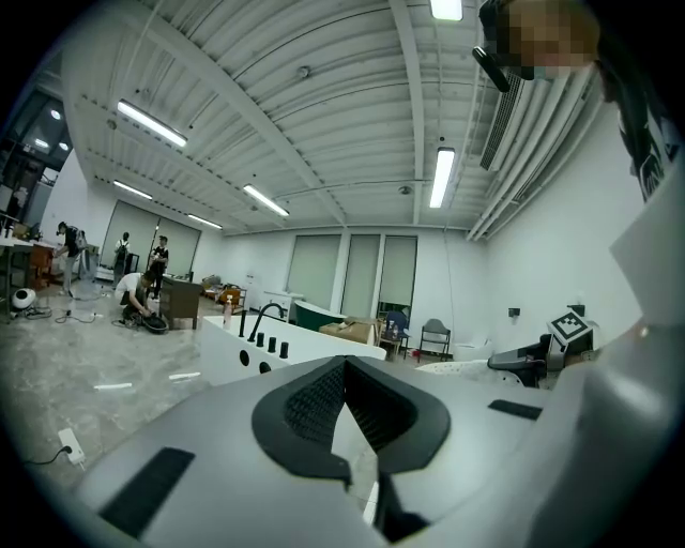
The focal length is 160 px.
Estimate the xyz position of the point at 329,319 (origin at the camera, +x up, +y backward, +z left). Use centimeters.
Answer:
(-89.0, -317.1, 26.6)

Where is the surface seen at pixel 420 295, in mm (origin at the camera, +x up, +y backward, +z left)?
(-448, -3280, -1675)

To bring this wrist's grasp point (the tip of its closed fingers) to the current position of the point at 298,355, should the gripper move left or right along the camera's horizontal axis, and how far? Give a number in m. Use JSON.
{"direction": "left", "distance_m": 0.278}

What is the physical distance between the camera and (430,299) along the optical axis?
3180 mm

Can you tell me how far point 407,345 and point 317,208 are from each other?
355.6 cm

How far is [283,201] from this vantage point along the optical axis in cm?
354.3

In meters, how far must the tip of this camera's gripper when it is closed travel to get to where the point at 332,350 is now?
1.14

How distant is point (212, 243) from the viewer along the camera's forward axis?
15.383 ft

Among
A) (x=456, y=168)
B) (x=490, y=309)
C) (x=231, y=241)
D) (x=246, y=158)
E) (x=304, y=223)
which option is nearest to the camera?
(x=456, y=168)

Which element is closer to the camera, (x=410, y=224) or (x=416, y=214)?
(x=416, y=214)

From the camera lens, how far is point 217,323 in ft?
3.64

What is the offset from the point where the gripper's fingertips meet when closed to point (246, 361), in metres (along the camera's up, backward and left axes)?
(-0.502, -0.774, 0.625)

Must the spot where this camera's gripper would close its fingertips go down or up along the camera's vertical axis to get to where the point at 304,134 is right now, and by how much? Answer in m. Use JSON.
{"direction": "up", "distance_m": 1.932}

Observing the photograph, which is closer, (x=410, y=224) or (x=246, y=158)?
(x=246, y=158)

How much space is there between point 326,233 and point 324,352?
3735 millimetres

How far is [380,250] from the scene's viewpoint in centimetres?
378.7

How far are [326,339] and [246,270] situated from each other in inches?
178.44

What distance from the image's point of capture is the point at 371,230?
3940mm

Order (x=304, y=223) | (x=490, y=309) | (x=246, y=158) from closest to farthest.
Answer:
(x=246, y=158)
(x=490, y=309)
(x=304, y=223)

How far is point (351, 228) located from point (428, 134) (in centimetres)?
287.2

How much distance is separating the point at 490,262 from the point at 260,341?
403.1 cm

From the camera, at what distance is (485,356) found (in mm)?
1902

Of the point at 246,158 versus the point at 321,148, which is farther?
the point at 246,158

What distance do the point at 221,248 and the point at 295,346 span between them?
563.8 centimetres

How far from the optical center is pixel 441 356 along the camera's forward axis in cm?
275.7

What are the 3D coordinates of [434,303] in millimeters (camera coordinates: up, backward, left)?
(-599, -3141, -1942)

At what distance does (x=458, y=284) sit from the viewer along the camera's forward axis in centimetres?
299.5
